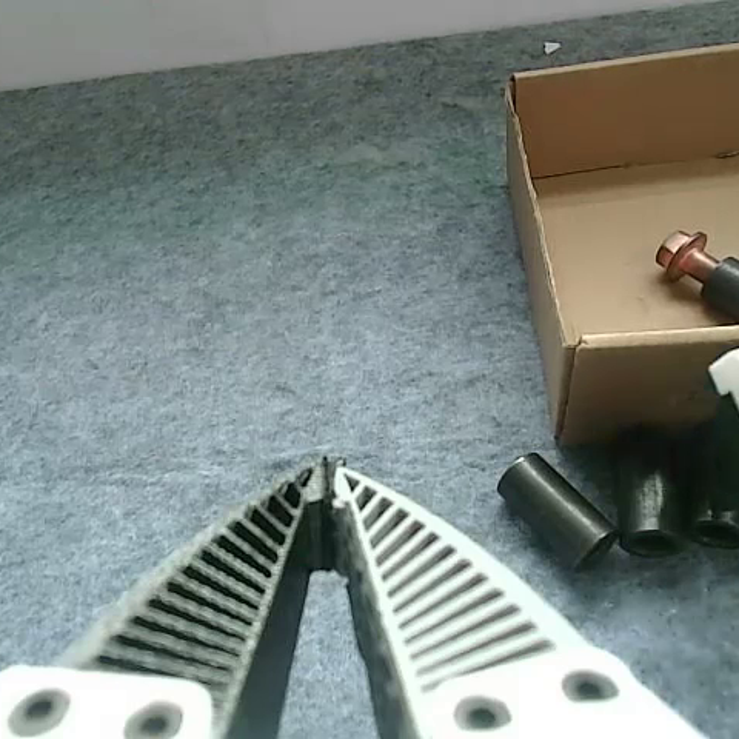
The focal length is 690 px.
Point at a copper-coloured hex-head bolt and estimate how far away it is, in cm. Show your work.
Pixel: (681, 254)
Opposite edges: (686, 272), (688, 234)
Size in pixels = sqrt((688 - 686)**2 + (272 - 234)**2) = 38 px
Real size ~ 1.4 cm
Depth = focal length * real size / size in pixels = 690 * 1.4 / 38 = 25.4 cm
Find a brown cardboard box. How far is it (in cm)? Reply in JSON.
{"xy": [718, 139], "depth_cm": 30.4}
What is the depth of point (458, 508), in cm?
22.5
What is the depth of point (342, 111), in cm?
38.6
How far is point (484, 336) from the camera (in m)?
0.269
